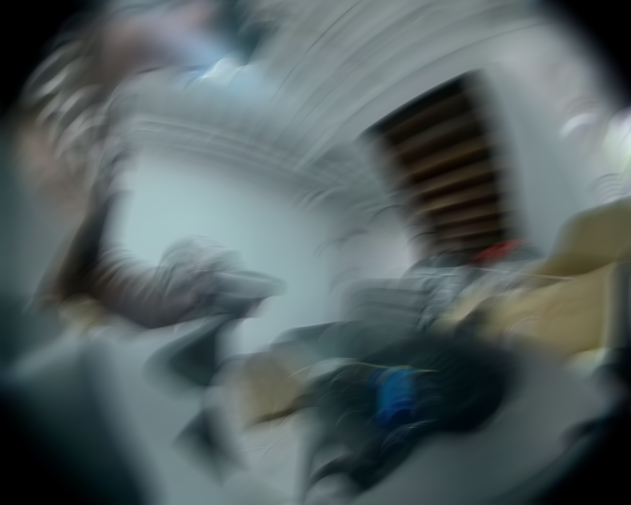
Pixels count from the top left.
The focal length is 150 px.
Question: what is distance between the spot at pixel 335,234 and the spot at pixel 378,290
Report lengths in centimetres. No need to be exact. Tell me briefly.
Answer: approx 202cm

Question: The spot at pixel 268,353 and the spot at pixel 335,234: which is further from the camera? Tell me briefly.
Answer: The spot at pixel 335,234 is more distant.

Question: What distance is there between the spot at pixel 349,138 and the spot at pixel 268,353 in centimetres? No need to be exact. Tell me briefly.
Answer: roughly 273cm

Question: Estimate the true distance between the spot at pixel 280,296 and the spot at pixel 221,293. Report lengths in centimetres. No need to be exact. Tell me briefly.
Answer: My estimate is 194cm.

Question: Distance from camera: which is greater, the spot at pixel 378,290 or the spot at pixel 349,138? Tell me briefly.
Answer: My answer is the spot at pixel 349,138.

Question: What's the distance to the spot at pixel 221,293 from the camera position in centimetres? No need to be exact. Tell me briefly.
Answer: Roughly 20cm from the viewpoint.

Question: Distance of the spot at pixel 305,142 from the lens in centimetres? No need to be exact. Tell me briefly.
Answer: 174cm.

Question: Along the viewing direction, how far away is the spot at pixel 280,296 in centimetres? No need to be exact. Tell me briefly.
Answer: Its depth is about 202cm.

